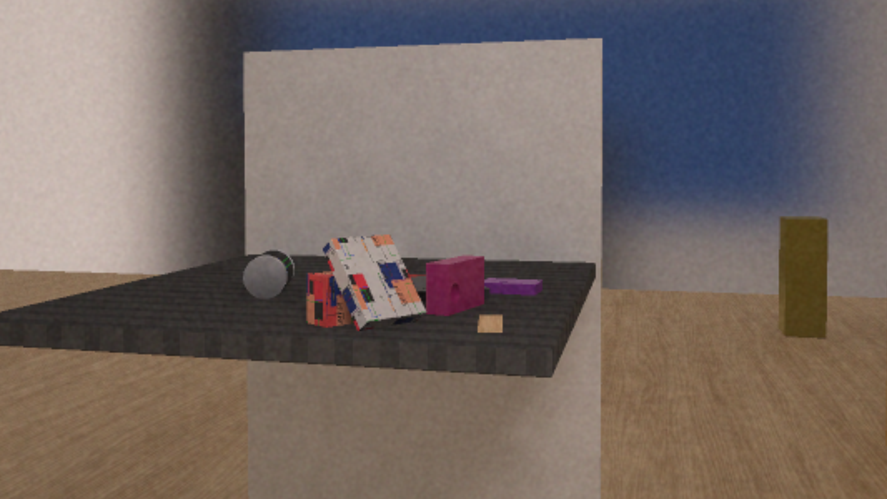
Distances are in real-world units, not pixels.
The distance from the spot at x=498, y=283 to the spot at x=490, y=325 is 26.4 cm.
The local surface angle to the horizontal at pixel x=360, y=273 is 53 degrees.
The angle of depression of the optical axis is 6 degrees.
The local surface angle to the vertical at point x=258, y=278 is 0 degrees.
